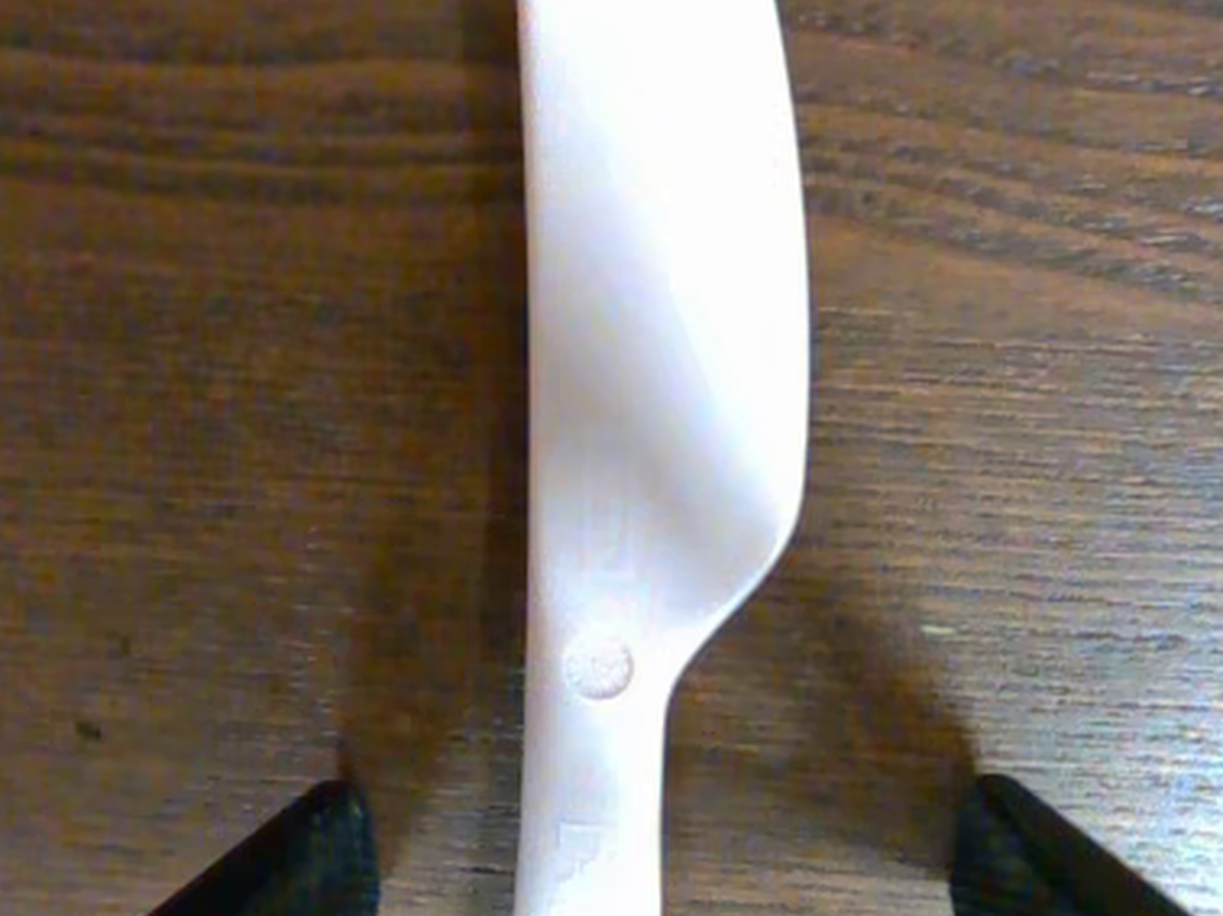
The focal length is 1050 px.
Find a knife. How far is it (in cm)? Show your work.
Location: (664, 218)
Edges: (533, 458), (805, 461)
Span in the image = √((805 − 533)² + (461 − 458)²) = 272 px
Physical span ≈ 2.2 cm
Distance = focal length × physical span ÷ span in the image = 1050 × 2.2 ÷ 272 = 8.5 cm
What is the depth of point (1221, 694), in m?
0.095
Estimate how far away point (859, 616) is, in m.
0.093
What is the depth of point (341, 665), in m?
0.095
